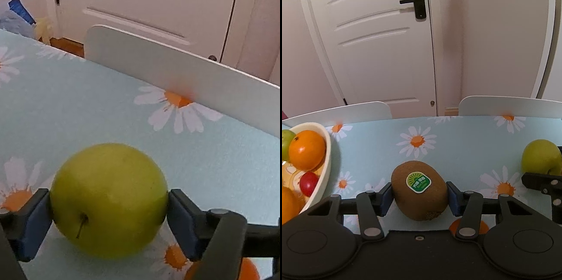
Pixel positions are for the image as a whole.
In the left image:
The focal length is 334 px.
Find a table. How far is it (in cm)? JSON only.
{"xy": [85, 120], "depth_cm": 22.5}
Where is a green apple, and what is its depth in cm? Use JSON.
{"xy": [110, 200], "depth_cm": 11.9}
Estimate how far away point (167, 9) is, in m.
1.195
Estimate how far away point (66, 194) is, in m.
0.126
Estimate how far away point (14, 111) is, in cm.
23.2
